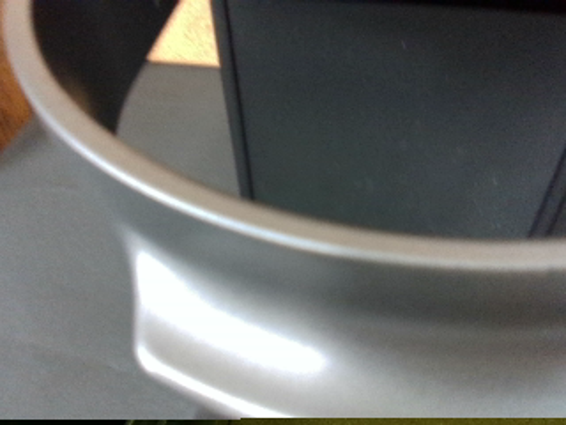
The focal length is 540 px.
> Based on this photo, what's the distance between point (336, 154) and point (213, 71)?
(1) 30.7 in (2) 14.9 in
2
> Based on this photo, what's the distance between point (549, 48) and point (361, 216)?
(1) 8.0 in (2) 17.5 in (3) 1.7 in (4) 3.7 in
4
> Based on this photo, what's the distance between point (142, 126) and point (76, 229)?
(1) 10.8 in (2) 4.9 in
2
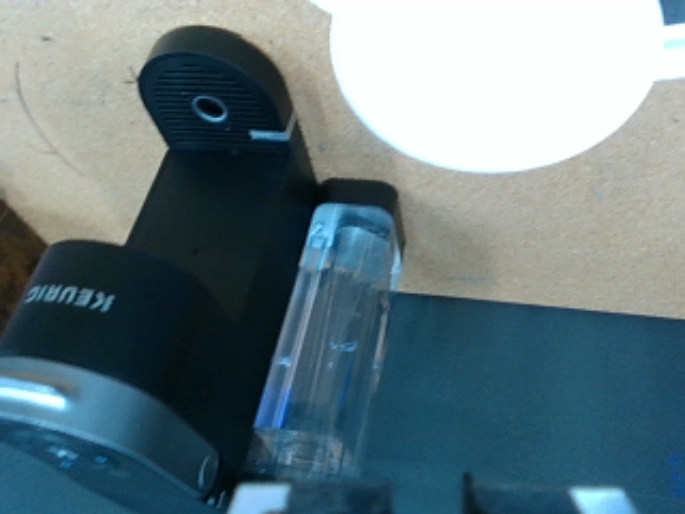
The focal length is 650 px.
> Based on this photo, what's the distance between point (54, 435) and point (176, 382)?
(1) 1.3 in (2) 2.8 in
2
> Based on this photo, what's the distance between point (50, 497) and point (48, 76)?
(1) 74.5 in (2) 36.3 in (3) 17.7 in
3
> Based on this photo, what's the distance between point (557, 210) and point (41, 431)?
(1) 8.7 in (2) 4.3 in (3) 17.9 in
3
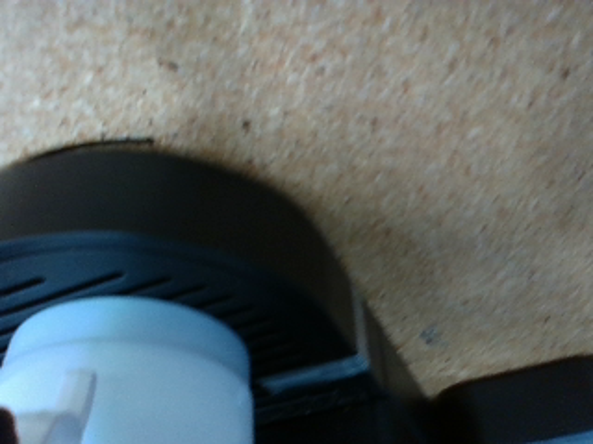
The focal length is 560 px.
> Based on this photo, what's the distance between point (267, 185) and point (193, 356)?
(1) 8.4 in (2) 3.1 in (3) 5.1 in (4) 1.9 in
4
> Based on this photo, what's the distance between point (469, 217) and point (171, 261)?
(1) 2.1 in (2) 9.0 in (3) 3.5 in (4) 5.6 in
3
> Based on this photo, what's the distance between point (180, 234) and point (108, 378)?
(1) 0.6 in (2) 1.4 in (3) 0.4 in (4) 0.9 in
2
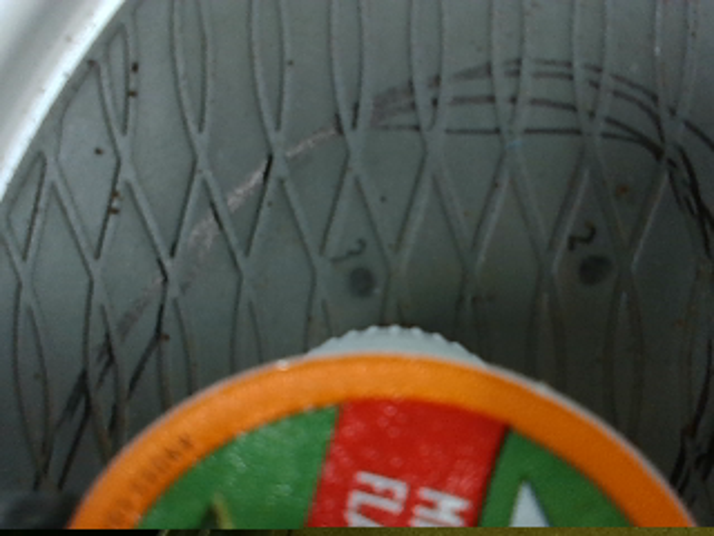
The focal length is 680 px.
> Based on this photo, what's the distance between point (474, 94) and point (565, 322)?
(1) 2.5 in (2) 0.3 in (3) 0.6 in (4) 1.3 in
4
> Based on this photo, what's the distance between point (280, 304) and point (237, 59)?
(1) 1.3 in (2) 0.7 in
1
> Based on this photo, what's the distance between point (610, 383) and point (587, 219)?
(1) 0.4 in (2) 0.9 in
2
